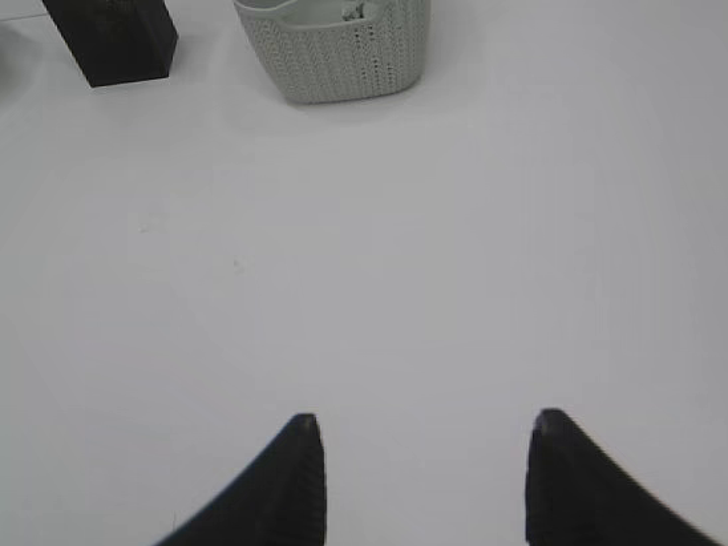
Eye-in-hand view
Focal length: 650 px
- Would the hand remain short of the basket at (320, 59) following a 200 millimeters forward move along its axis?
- Yes
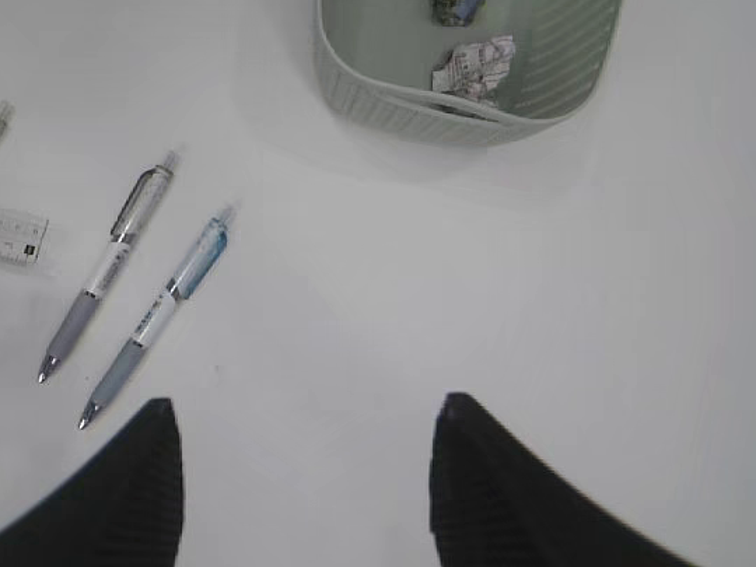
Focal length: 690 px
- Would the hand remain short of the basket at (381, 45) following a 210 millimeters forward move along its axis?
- Yes
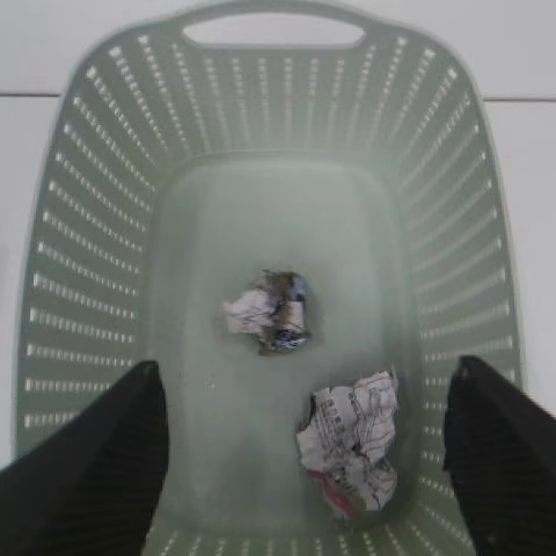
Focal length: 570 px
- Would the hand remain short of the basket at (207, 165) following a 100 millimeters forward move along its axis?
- Yes
